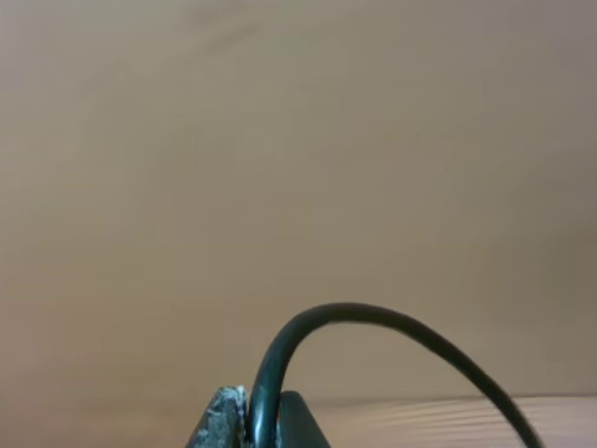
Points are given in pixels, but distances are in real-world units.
The distance from the point at column 573, row 122 to the point at column 516, row 266 is sixteen centimetres.
The image puts the point at column 586, row 103 at a depth of thirty-eight centimetres.
The point at column 321, row 289 sits deeper in the scene than the point at column 516, row 266, by nine centimetres.
From where the picture was taken, the point at column 573, row 122 is about thirty-nine centimetres away.
The camera sees the point at column 462, row 254 at a depth of fifty-one centimetres.
In this image, the depth of the point at column 581, row 180 is roughly forty-two centimetres.
In this image, the depth of the point at column 12, row 437 is roughly ninety-six centimetres.
